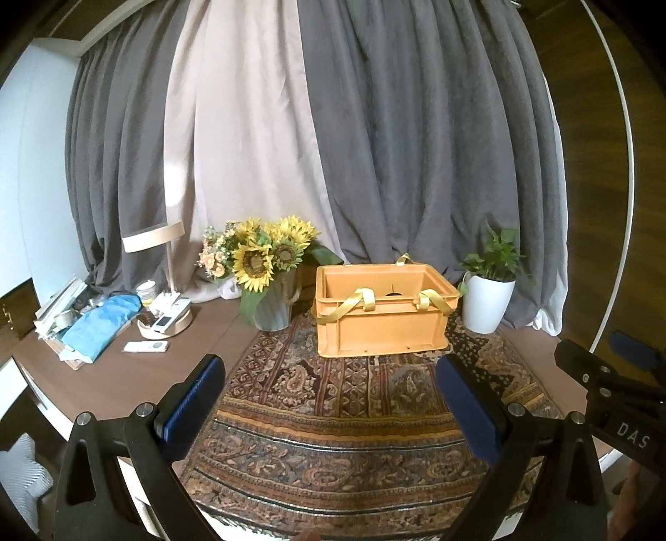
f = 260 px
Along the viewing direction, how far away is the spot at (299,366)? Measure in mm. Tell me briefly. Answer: Maybe 507 mm.
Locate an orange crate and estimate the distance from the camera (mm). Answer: (381,310), 482 mm
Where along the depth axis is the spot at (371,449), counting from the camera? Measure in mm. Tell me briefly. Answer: Somewhere near 322 mm.
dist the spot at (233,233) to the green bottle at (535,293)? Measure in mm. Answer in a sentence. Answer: I don't see a green bottle.
